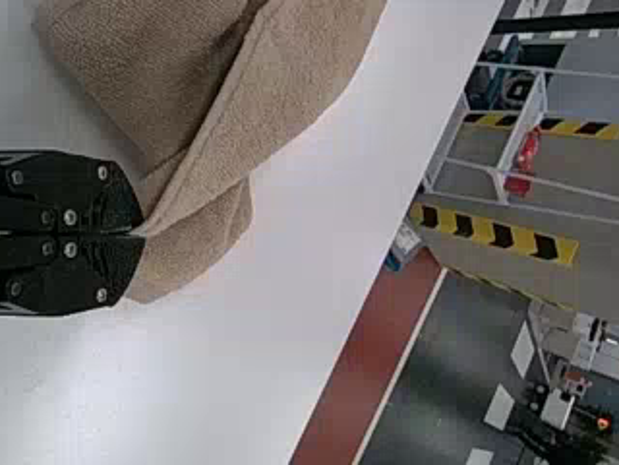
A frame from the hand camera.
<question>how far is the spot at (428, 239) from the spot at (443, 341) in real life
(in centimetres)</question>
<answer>About 140.0 cm.</answer>
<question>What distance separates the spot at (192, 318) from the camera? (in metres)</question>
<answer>I'd say 0.321 m.</answer>
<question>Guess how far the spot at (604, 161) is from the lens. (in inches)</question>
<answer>77.9 in or so.</answer>
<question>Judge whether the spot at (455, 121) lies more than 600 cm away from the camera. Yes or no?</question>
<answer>no</answer>
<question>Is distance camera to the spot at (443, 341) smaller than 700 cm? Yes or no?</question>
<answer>yes</answer>
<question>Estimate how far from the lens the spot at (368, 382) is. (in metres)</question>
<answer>About 2.590 m.</answer>
